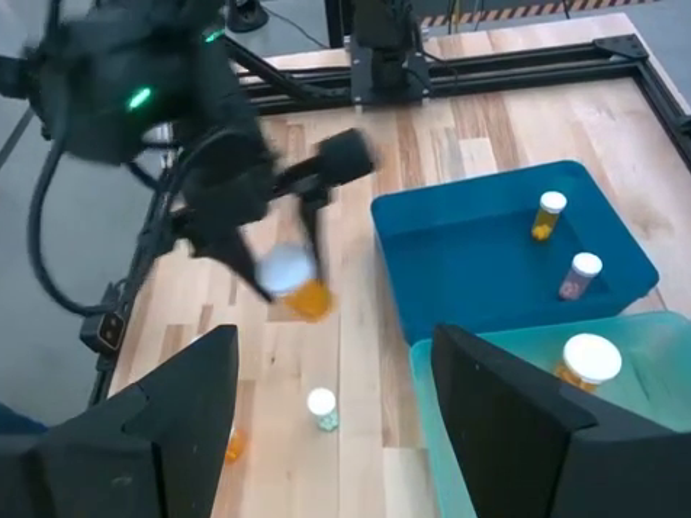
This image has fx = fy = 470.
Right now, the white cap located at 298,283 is 9.8 in from the gripper tips.
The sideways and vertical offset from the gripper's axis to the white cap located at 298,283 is 0.2 in to the left and 3.3 in down.
